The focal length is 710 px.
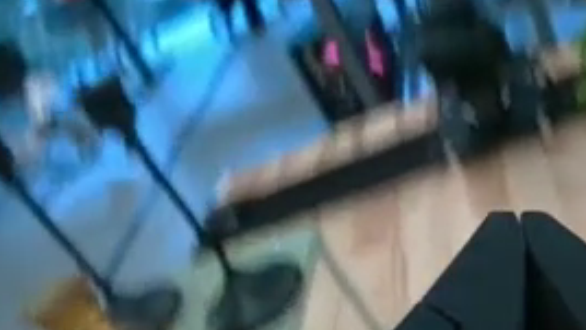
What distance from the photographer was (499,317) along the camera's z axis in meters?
0.069

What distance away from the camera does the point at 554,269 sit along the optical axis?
0.081 m

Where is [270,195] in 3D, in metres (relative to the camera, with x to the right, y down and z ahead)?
(-0.024, 0.038, 0.932)

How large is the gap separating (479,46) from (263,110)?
3031mm

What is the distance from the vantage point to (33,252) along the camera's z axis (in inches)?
145.85

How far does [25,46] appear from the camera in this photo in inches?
181.53

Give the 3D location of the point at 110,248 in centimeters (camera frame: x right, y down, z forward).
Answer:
(-75.1, 35.2, 332.1)

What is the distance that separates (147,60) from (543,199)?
4.195 m

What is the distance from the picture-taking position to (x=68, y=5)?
4.523m

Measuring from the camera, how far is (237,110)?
12.773 feet

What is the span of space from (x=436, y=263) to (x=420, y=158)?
0.179 meters

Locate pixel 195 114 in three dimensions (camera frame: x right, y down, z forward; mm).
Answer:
(-512, -285, 4169)

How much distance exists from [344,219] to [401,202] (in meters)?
0.074

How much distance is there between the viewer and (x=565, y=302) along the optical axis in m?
0.073

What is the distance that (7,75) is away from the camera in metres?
4.626

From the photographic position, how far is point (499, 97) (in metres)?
0.752
